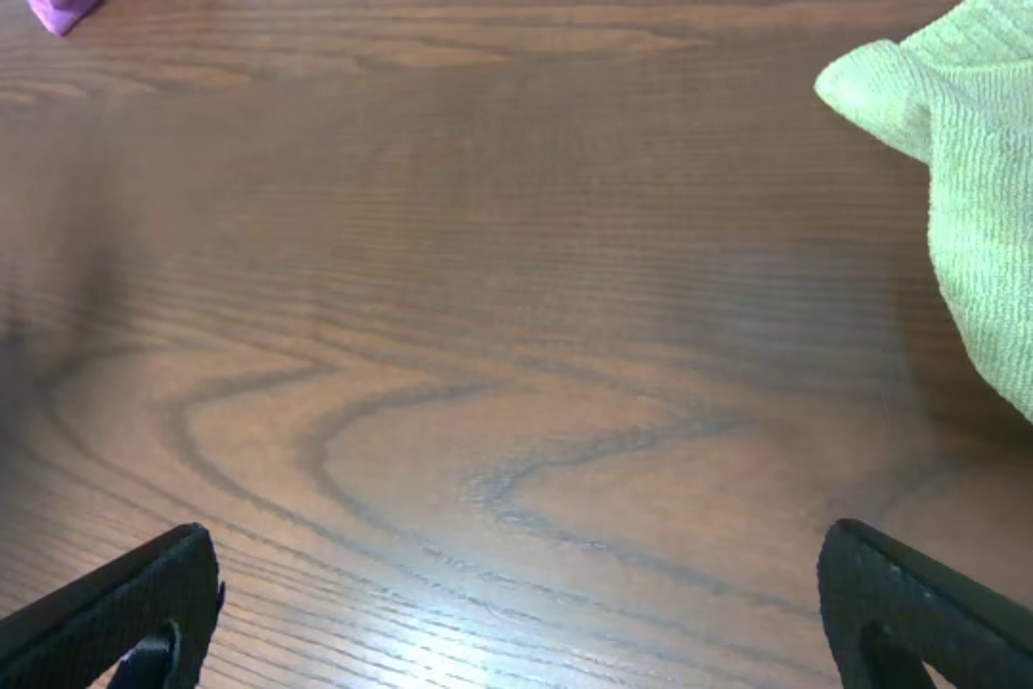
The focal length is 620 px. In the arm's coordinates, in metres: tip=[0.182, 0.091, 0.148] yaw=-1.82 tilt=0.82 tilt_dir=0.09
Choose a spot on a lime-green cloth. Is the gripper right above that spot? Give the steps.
Lime-green cloth: at (1026, 303)
Where the gripper would land: (650, 562)
Error right in the picture ≈ 0.122 m
Error up in the picture ≈ 0.073 m
Picture right, in the arm's axes = (cos(yaw), sin(yaw)) = (cos(-1.82), sin(-1.82)) = (-0.247, -0.969)
Picture up, in the arm's axes = (-sin(yaw), cos(yaw)) = (0.969, -0.247)
Move = error right · picture right + error up · picture up = 0.122 · (-0.247, -0.969) + 0.073 · (0.969, -0.247) = (0.041, -0.136) m
Target = tip + move = (0.182, 0.091) + (0.041, -0.136) = (0.223, -0.045) m
Distance to move = √(0.041² + (-0.136)²) = 0.142 m
Lined up (within 0.02 m)? 0.142 ≥ 0.02, so no
